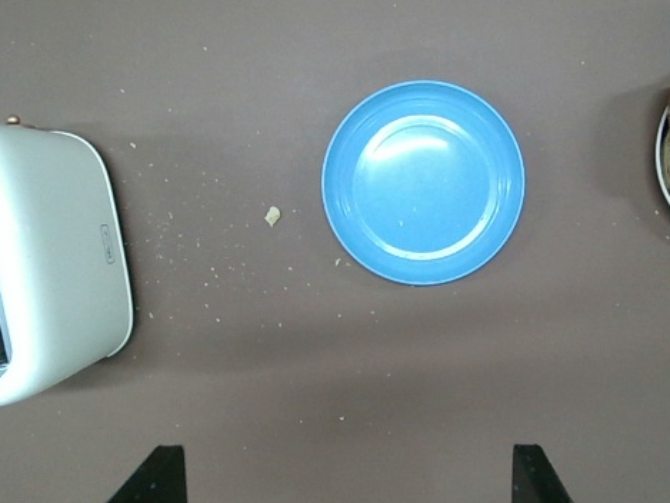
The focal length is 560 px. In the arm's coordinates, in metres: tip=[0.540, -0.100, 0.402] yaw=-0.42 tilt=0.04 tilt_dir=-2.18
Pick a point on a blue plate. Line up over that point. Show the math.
Blue plate: at (425, 166)
Where the gripper would land: (379, 258)
Error right in the image ≈ 0.047 m
Error up in the image ≈ 0.091 m
Image right, in the arm's axes = (cos(yaw), sin(yaw)) = (cos(-0.42), sin(-0.42)) = (0.913, -0.408)
Image up, in the arm's axes = (-sin(yaw), cos(yaw)) = (0.408, 0.913)
Move = error right × image right + error up × image up = 0.047 × (0.913, -0.408) + 0.091 × (0.408, 0.913) = (0.080, 0.064) m
Goal = tip + move = (0.540, -0.100) + (0.080, 0.064) = (0.620, -0.036) m
Distance to move = √(0.080² + 0.064²) = 0.102 m
Lined up before moving (within 0.02 m)? 0.102 ≥ 0.02, so no
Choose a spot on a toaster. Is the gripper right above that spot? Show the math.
Toaster: at (27, 285)
Where the gripper would land: (379, 258)
Error right in the image ≈ -0.263 m
Error up in the image ≈ 0.007 m, ignoring height (the point only appears below the landing spot because of the viewpoint)
Image right, in the arm's axes = (cos(yaw), sin(yaw)) = (cos(-0.42), sin(-0.42)) = (0.913, -0.408)
Image up, in the arm's axes = (-sin(yaw), cos(yaw)) = (0.408, 0.913)
Move = error right × image right + error up × image up = -0.263 × (0.913, -0.408) + 0.007 × (0.408, 0.913) = (-0.237, 0.114) m
Goal = tip + move = (0.540, -0.100) + (-0.237, 0.114) = (0.303, 0.014) m
Distance to move = √((-0.237)² + 0.114²) = 0.263 m
Lined up (within 0.02 m)? 0.263 ≥ 0.02, so no
